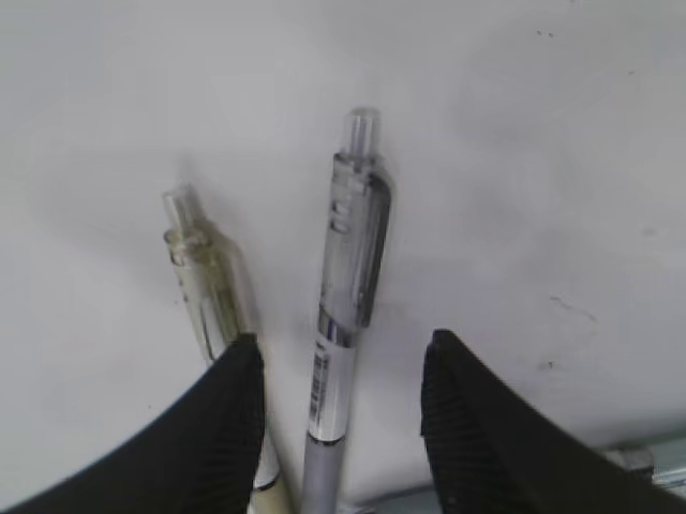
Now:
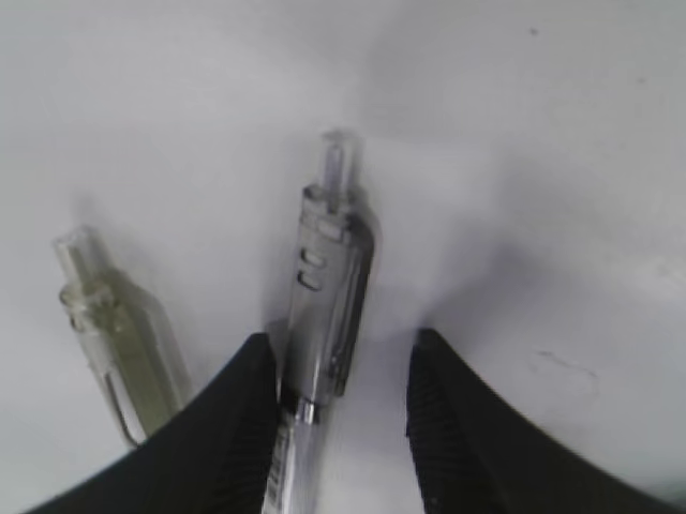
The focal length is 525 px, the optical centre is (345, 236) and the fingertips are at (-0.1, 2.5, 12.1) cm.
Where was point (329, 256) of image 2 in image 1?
[355, 207]
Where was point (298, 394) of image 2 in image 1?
[333, 323]
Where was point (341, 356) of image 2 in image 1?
[366, 293]
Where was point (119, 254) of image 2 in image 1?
[211, 207]
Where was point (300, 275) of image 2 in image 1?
[333, 223]
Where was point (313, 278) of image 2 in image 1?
[343, 225]
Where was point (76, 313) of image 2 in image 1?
[177, 250]
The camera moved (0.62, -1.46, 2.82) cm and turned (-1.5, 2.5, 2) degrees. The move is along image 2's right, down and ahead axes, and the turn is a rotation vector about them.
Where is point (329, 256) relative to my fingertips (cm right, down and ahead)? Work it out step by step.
Same point in image 1: (355, 207)
Lens distortion: small
Corrected for the turn = (355, 207) rotated by (1.5, -2.5, -2) degrees = (331, 193)
Parallax in y = 193 - 256 = -63 px
Pixels from centre = 193 - 236 = -43 px
Depth = (focal length · move down - pixels from centre · move ahead) / parallax = (525 · (-1.46) - (-43) · 2.82) / (-63) = (-766.5 - (-121.26)) / (-63) = -645.24 / (-63) = 10.2 cm
Right of the camera = (x - centre x) · depth / focal length = (329 - 345) · 10.2 / 525 = -0.3 cm
Down from the camera = (y - centre y) · depth / focal length = (256 - 236) · 10.2 / 525 = 0.4 cm
From the fingertips = (right, down, depth) - fingertips = (-0.3, 0.4, 10.2) - (-0.1, 2.5, 12.1) = (-0.2, -2.1, -1.9) cm
Is that point where the fingertips would close? no
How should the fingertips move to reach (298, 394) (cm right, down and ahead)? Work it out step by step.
Same point in image 1: (333, 323)
Lens distortion: small
Corrected for the turn = (333, 323) rotated by (1.5, -2.5, -2) degrees = (313, 310)
Parallax in y = 310 - 394 = -84 px
Pixels from centre = 310 - 236 = 74 px
Depth = (focal length · move down - pixels from centre · move ahead) / parallax = (525 · (-1.46) - 74 · 2.82) / (-84) = (-766.5 - 208.68) / (-84) = -975.18 / (-84) = 11.6 cm
Right of the camera = (x - centre x) · depth / focal length = (298 - 345) · 11.6 / 525 = -1.0 cm
Down from the camera = (y - centre y) · depth / focal length = (394 - 236) · 11.6 / 525 = 3.5 cm
From the fingertips = (right, down, depth) - fingertips = (-1.0, 3.5, 11.6) - (-0.1, 2.5, 12.1) = (-0.9, 1.0, -0.5) cm
Is that point where the fingertips would close? yes
